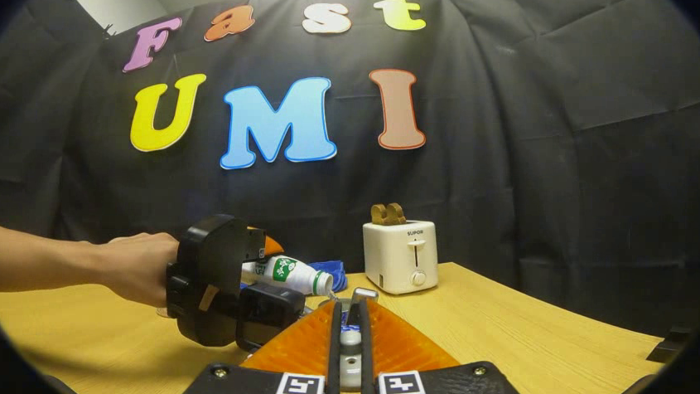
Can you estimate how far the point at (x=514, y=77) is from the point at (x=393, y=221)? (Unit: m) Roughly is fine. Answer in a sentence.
The point at (x=514, y=77) lies at a distance from the point at (x=393, y=221) of about 0.64 metres.

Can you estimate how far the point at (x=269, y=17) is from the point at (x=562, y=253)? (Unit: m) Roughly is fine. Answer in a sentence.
The point at (x=269, y=17) lies at a distance from the point at (x=562, y=253) of about 1.41 metres.

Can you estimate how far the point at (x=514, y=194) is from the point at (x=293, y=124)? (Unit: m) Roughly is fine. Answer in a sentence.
The point at (x=514, y=194) lies at a distance from the point at (x=293, y=124) of about 0.69 metres.

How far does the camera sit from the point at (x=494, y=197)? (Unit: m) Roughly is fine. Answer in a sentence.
From where the picture was taken, the point at (x=494, y=197) is about 0.68 metres away.

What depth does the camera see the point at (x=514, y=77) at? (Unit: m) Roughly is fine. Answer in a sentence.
The camera sees the point at (x=514, y=77) at a depth of 0.63 metres.

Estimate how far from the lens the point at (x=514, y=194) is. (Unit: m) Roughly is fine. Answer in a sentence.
Along the camera's viewing axis, the point at (x=514, y=194) is 0.64 metres out.

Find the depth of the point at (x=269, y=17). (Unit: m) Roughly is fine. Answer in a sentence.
Along the camera's viewing axis, the point at (x=269, y=17) is 0.85 metres out.

